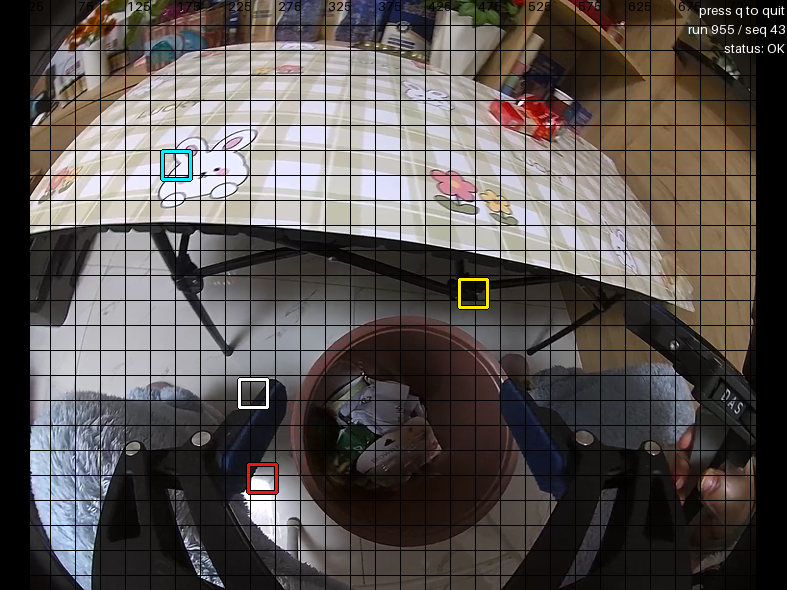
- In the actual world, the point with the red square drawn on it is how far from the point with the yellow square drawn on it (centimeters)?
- Approximately 54 centimetres.
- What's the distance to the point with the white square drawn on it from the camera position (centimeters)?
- Approximately 53 centimetres.
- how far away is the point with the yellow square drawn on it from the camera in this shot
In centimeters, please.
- Approximately 41 centimetres.
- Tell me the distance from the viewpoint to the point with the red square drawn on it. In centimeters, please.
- Approximately 45 centimetres.
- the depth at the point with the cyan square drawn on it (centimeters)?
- Approximately 15 centimetres.
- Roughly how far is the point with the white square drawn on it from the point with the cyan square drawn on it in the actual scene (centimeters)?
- Approximately 50 centimetres.
